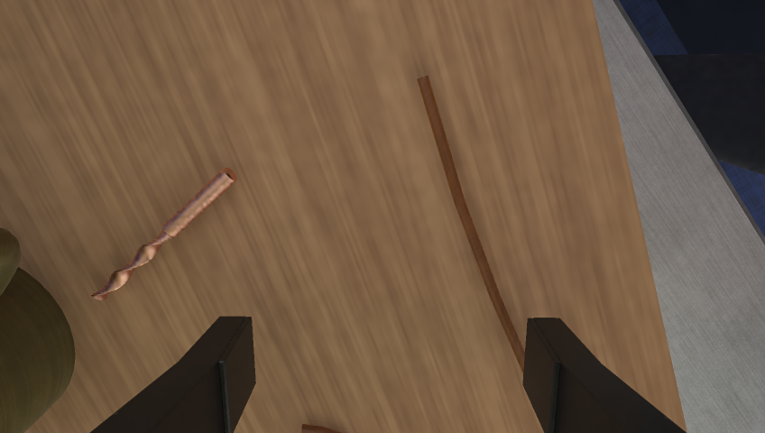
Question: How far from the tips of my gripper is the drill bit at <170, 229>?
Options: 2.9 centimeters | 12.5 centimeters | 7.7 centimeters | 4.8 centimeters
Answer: 7.7 centimeters

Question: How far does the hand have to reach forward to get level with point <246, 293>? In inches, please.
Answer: 0.7 inches.

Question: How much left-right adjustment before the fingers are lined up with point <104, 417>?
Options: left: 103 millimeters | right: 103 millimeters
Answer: left: 103 millimeters

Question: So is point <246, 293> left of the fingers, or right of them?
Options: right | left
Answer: left

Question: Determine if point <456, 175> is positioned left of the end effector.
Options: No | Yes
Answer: No

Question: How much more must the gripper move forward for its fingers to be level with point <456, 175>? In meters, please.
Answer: 0.011 meters.

